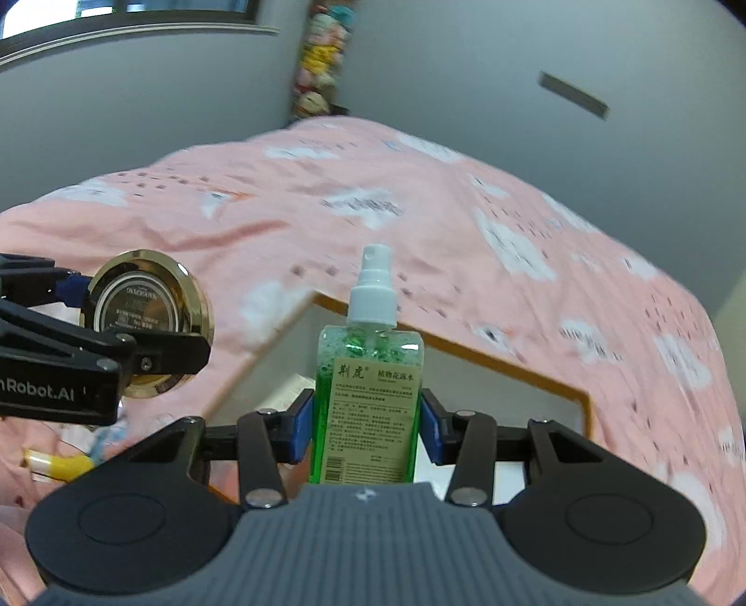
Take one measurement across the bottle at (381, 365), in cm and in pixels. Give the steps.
Actual size ≈ 3.8 cm
Edge pixels: (317, 361), (421, 369)
Size in the image = √((421 − 317)² + (369 − 361)²) = 104 px
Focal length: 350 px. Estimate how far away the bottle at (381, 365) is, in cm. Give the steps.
Depth = focal length × actual size / size in the image = 350 × 3.8 / 104 = 12.8 cm
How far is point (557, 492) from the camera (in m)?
0.053
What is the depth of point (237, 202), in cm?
59.2
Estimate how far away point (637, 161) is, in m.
1.416
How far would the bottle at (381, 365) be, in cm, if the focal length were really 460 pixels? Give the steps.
Depth = focal length × actual size / size in the image = 460 × 3.8 / 104 = 16.8 cm
